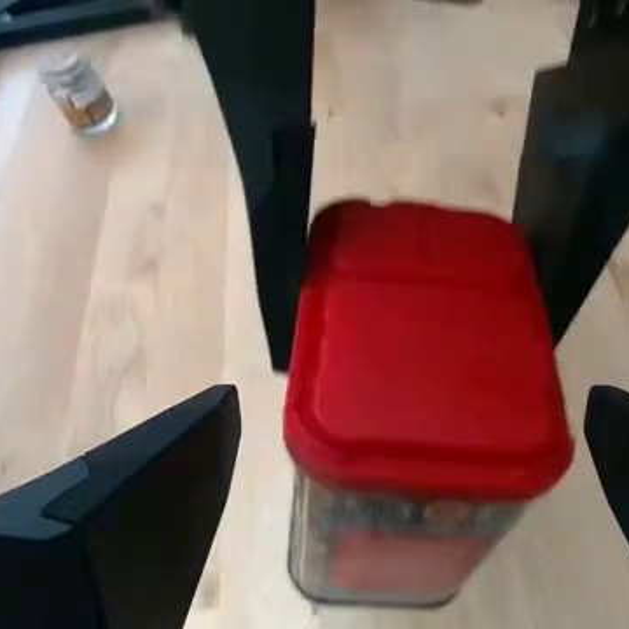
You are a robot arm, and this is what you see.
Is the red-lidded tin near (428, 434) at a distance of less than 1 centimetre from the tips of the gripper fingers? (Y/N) N
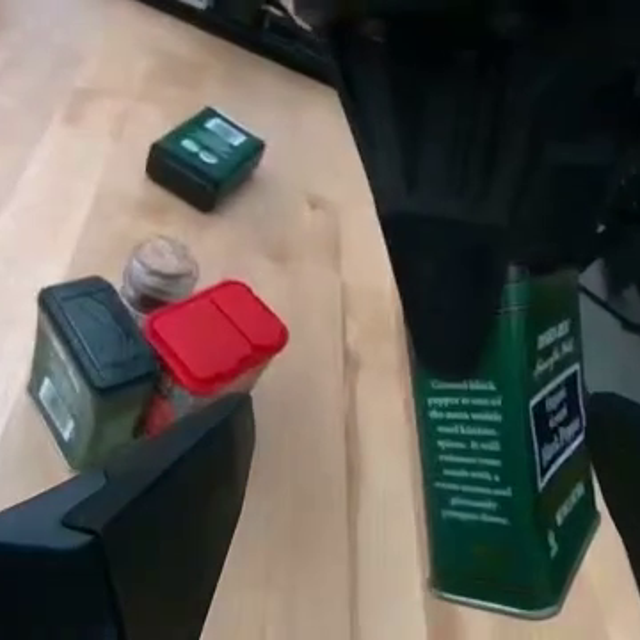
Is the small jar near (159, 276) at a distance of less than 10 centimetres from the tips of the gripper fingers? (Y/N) N
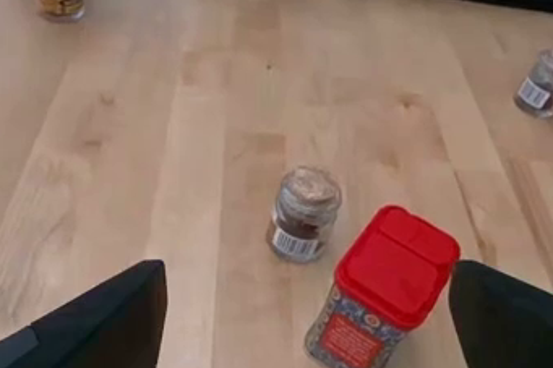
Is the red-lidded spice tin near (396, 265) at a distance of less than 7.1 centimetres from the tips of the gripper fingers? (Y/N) N
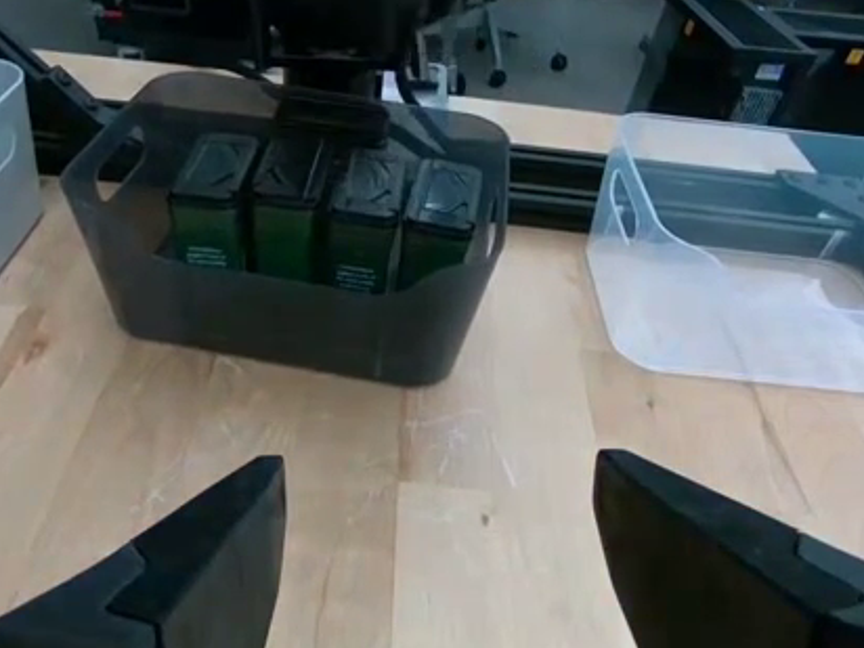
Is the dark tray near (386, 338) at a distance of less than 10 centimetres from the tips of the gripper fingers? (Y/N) N
